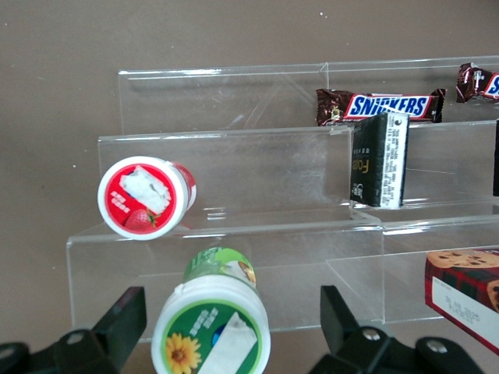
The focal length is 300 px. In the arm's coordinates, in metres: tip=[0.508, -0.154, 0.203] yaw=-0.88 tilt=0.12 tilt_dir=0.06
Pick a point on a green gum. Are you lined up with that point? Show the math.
Green gum: at (212, 331)
Spot straight below the gripper: (234, 290)
Gap right in the picture ≈ -0.010 m
Gap up in the picture ≈ -0.010 m
Picture right, in the arm's axes = (cos(yaw), sin(yaw)) = (cos(-0.88), sin(-0.88)) = (0.637, -0.771)
Picture up, in the arm's axes = (-sin(yaw), cos(yaw)) = (0.771, 0.637)
Move = gap right * picture right + gap up * picture up = -0.010 * (0.637, -0.771) + (-0.010) * (0.771, 0.637) = (-0.014, 0.001) m
Goal = tip + move = (0.508, -0.154) + (-0.014, 0.001) = (0.494, -0.153) m
Length of the move = sqrt((-0.014)^2 + 0.001^2) = 0.014 m
Lined up (within 0.02 m)? 0.014 < 0.02, so yes
